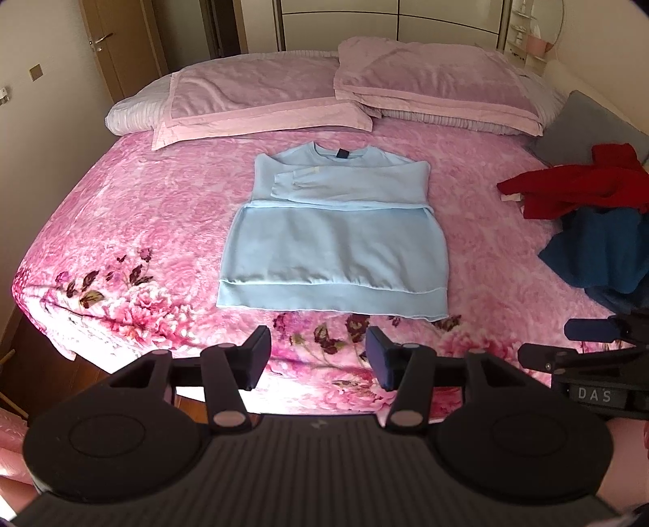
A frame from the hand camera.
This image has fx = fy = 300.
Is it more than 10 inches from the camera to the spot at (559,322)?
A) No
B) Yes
B) Yes
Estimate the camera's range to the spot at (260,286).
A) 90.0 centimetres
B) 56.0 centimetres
B) 56.0 centimetres
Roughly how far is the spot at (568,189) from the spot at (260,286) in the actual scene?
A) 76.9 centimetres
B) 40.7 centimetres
A) 76.9 centimetres
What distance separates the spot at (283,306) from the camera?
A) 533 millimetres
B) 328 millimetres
A) 533 millimetres
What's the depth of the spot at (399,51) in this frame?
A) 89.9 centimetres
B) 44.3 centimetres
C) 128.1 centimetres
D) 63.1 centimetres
A) 89.9 centimetres
